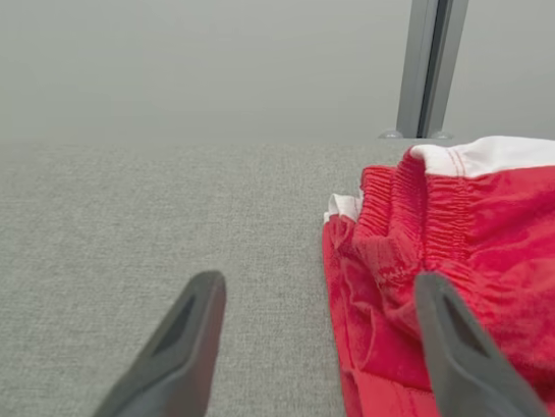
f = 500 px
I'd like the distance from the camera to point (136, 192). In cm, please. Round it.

Its depth is about 32 centimeters.

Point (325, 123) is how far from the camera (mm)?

I'd estimate 671 millimeters.

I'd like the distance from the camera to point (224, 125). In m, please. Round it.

Looks like 0.68 meters.

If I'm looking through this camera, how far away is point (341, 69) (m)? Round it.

Around 0.63 meters.

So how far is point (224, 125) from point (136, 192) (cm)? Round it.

That's roughly 38 centimeters.

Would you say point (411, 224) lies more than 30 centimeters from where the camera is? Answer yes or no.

No

